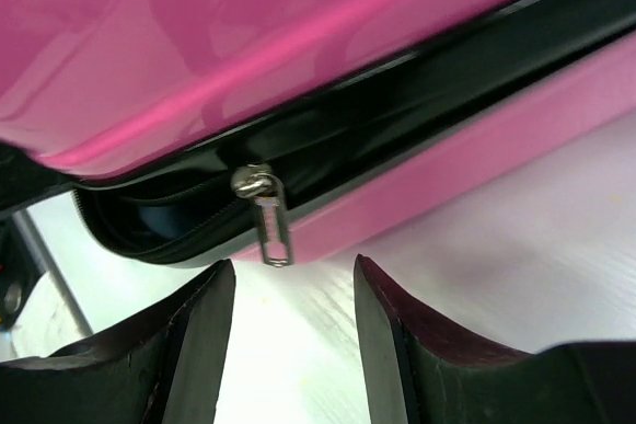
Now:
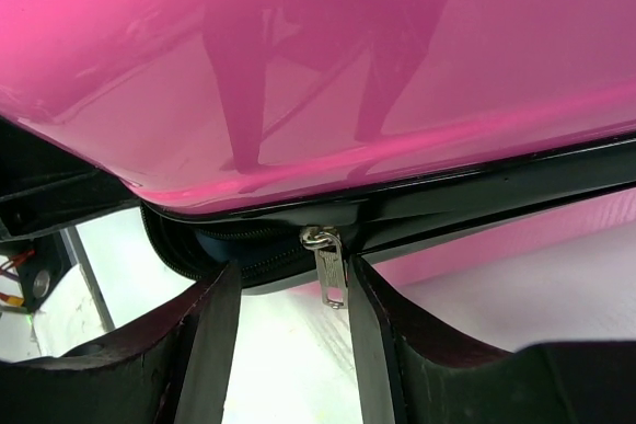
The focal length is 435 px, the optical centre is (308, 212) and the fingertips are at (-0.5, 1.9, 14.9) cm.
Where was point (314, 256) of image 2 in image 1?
[250, 207]
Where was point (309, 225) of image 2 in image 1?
[241, 164]
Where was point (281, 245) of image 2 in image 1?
[216, 200]
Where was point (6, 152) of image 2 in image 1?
out of view
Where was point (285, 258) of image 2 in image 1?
[222, 215]
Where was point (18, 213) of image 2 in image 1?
out of view
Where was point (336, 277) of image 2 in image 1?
[278, 230]
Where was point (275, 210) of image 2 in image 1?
[200, 151]
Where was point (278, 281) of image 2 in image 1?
[219, 246]
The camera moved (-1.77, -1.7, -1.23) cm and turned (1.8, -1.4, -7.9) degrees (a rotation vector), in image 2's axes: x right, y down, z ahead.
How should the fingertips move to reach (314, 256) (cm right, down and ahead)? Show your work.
Same point in image 1: (250, 207)
Lens distortion: small
Corrected for the turn = (250, 207) rotated by (-1.8, 1.4, 7.9) degrees = (261, 213)
Shift in x = 261 − 314 = -53 px
Pixels from centre = 261 − 308 = -47 px
Depth = (focal length × move right − pixels from centre × move ahead) ÷ shift = (435 × (-1.77) − (-47) × (-1.23)) ÷ (-53) = (-769.95 − 57.81) ÷ (-53) = -827.76 ÷ (-53) = 15.6 cm
Right of the camera = (x − centre x) × depth ÷ focal length = (314 − 308) × 15.6 ÷ 435 = 0.2 cm
Down from the camera = (y − centre y) × depth ÷ focal length = (256 − 212) × 15.6 ÷ 435 = 1.6 cm
From the fingertips = (right, down, depth) − fingertips = (0.2, 1.6, 15.6) − (-0.5, 1.9, 14.9) = (0.7, -0.3, 0.7) cm
Between the fingers? maybe
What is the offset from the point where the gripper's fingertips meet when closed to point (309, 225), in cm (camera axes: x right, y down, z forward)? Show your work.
Same point in image 1: (241, 164)
Lens distortion: small
Corrected for the turn = (241, 164) rotated by (-1.8, 1.4, 7.9) degrees = (258, 170)
Shift in y = 170 − 225 = -55 px
Pixels from centre = 170 − 212 = -42 px
Depth = (focal length × move down − pixels from centre × move ahead) ÷ shift = (435 × (-1.7) − (-42) × (-1.23)) ÷ (-55) = (-739.5 − 51.66) ÷ (-55) = -791.16 ÷ (-55) = 14.4 cm
Right of the camera = (x − centre x) × depth ÷ focal length = (309 − 308) × 14.4 ÷ 435 = 0.0 cm
Down from the camera = (y − centre y) × depth ÷ focal length = (225 − 212) × 14.4 ÷ 435 = 0.4 cm
From the fingertips = (right, down, depth) − fingertips = (0.0, 0.4, 14.4) − (-0.5, 1.9, 14.9) = (0.5, -1.5, -0.5) cm
Between the fingers? maybe
